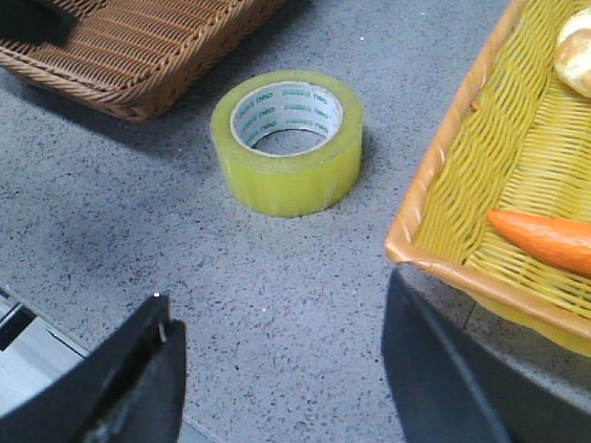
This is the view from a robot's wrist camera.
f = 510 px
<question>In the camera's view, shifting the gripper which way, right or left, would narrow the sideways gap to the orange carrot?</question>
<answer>right</answer>
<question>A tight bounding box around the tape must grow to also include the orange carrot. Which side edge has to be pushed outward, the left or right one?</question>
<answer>right</answer>
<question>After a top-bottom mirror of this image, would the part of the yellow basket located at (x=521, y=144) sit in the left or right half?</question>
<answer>right</answer>
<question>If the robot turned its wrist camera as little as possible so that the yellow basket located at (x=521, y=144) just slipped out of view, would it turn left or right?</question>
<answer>left</answer>
